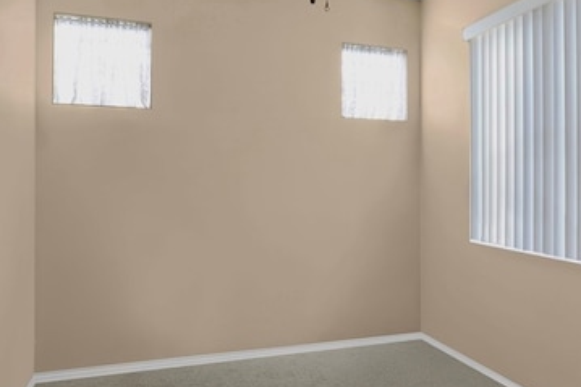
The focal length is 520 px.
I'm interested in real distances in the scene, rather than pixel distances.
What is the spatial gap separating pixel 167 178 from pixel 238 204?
0.54 metres

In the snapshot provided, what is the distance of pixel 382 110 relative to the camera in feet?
14.0

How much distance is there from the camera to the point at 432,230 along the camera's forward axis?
4.15m

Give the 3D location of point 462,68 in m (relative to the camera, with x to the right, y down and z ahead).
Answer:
(1.29, -0.93, 3.72)

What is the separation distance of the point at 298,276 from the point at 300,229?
364mm

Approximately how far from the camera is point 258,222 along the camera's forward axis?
398cm

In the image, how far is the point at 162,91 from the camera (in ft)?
12.4

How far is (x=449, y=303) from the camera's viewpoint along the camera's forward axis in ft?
12.8

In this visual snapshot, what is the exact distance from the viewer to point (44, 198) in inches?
143

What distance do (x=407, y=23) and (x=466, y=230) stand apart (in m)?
1.83

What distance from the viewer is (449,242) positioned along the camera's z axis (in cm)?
393

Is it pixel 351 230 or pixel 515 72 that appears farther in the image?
pixel 351 230

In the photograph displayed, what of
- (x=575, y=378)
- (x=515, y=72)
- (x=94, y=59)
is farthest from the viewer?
(x=94, y=59)

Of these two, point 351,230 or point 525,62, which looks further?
point 351,230

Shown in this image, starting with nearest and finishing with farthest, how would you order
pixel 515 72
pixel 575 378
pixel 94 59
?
pixel 575 378, pixel 515 72, pixel 94 59

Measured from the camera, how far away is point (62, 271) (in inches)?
144

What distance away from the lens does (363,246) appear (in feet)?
13.8

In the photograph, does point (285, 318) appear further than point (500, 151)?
Yes

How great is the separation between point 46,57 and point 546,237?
338cm

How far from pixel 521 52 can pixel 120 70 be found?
2.70 meters

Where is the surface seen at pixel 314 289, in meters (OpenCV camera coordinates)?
(0.21, 0.75, 4.10)

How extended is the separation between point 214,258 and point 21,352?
4.17 ft

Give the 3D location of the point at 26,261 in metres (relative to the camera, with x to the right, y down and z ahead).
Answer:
(-1.60, 0.41, 3.44)
